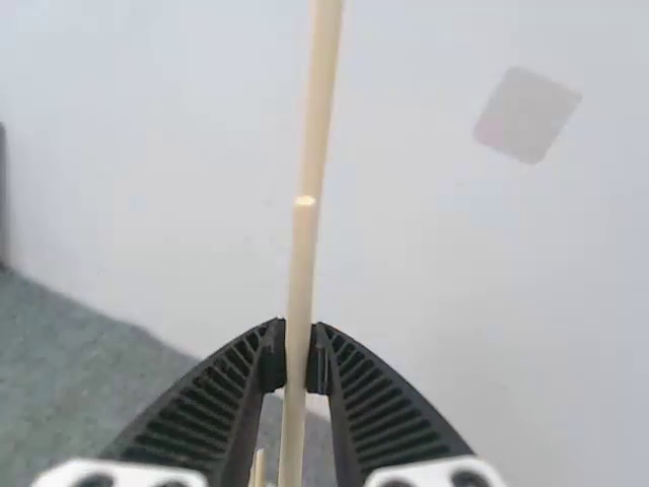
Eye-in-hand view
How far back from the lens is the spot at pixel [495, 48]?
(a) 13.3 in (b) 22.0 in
(a)
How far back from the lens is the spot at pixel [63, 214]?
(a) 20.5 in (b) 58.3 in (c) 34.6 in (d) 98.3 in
(a)
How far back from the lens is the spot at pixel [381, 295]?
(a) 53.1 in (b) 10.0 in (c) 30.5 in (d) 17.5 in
(d)
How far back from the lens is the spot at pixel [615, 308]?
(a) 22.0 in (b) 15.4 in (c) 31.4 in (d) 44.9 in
(b)
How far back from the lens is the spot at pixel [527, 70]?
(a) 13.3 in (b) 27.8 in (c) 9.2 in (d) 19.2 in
(a)
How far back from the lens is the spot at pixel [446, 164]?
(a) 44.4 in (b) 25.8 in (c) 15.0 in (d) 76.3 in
(c)
